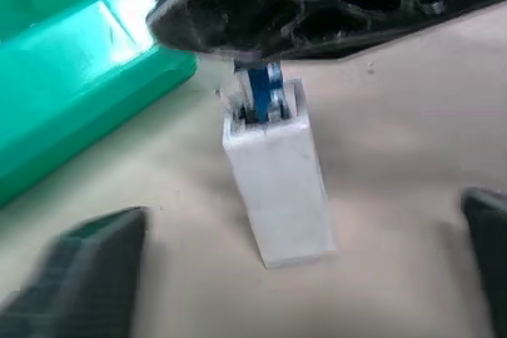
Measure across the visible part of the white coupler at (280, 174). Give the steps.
True size: about 1.6 cm
Edge pixels: (236, 184), (320, 166)
Size in the image = sqrt((320 - 236)^2 + (184 - 166)^2) = 86 px
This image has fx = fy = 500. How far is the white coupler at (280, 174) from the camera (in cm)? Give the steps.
Depth = focal length * true size / size in the image = 500 * 1.6 / 86 = 9.3 cm
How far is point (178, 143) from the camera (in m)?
0.15
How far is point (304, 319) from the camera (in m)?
0.10
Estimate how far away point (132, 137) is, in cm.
15.8
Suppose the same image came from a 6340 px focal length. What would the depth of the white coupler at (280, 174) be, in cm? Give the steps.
Depth = focal length * true size / size in the image = 6340 * 1.6 / 86 = 118.0 cm
